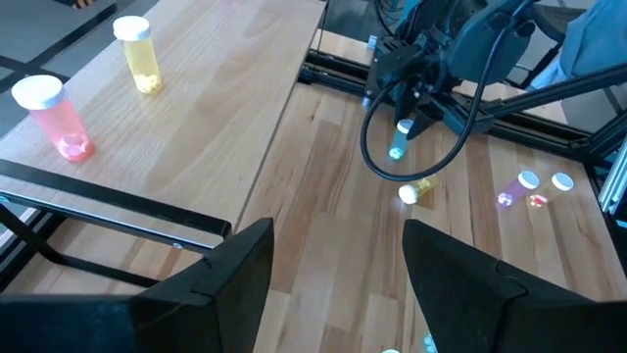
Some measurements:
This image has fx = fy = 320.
Am I supposed to move up or down in my camera frame to point at the red-pink bottle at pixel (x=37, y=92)?
Answer:
Up.
Which side would I find the red-pink bottle on relative to my fingers, left or right?
Answer:
Left.
What's the along-axis gap between the gripper tips and the red-pink bottle?
Answer:
Approx. 0.111 m.
